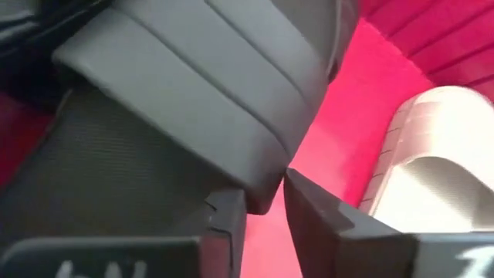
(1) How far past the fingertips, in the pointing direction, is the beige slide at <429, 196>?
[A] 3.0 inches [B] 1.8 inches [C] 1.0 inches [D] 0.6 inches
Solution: [A] 3.0 inches
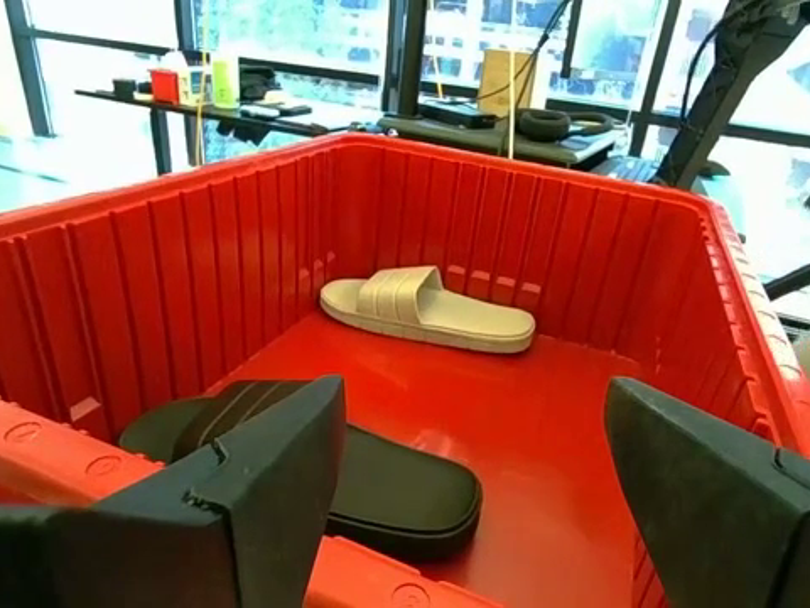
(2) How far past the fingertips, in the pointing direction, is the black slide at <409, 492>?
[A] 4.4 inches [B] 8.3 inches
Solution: [B] 8.3 inches
